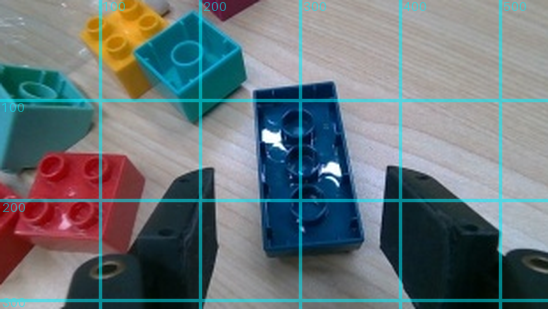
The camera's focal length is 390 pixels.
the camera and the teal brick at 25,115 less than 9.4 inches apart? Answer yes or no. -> yes
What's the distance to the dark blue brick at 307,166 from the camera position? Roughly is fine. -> roughly 5 inches
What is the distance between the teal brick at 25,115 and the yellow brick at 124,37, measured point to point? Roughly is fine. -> roughly 2 inches
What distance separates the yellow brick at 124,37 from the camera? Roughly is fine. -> roughly 6 inches
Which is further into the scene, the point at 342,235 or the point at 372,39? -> the point at 372,39
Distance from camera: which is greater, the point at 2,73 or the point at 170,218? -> the point at 2,73
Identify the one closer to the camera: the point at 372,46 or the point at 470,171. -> the point at 470,171
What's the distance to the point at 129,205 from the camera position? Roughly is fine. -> roughly 5 inches
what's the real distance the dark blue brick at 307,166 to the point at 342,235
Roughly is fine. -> roughly 1 inch
